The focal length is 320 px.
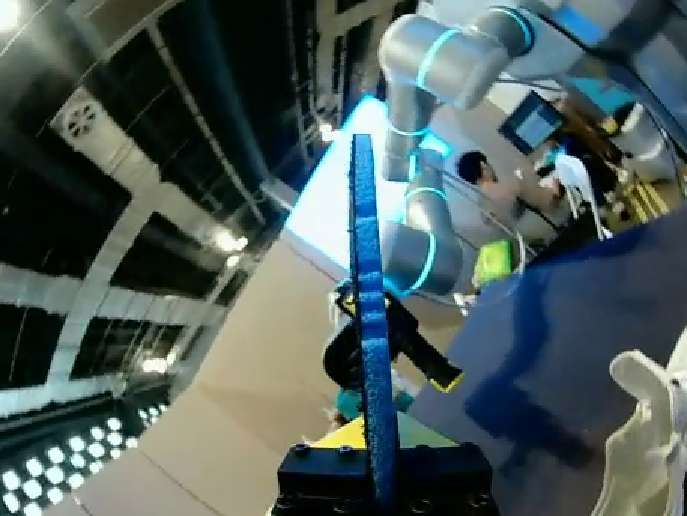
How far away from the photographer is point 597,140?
194.7cm

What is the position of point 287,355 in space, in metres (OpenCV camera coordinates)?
(-0.445, 0.744, 2.362)

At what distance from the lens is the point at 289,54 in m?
4.530

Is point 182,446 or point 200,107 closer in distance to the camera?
point 182,446

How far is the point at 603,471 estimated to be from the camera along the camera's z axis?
19.7 cm

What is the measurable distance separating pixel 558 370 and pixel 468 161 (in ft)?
5.770

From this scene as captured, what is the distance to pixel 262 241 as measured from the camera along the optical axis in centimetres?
663.8

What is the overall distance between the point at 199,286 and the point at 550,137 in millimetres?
6460

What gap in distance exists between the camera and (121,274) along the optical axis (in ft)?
13.847

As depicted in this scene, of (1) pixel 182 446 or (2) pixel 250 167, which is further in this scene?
(2) pixel 250 167

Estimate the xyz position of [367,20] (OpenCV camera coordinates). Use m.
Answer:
(0.253, -4.591, 4.857)

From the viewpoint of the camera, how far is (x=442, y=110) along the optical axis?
2.444 m

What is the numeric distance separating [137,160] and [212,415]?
3421 mm

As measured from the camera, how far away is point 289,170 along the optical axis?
6500 millimetres

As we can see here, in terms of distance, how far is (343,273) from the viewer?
238.4 cm

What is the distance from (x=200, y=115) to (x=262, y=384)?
383.1 centimetres

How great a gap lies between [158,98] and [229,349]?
3.364 m

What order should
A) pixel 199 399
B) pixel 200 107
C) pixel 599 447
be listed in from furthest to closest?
1. pixel 200 107
2. pixel 199 399
3. pixel 599 447

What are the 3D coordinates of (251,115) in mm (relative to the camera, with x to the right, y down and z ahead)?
(-1597, -2411, 4843)

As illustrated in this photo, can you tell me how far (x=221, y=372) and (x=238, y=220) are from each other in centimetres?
428.2

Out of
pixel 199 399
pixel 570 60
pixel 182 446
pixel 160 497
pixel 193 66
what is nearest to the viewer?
pixel 570 60

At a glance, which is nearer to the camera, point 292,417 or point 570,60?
point 570,60

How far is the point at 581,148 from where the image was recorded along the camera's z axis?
6.207ft
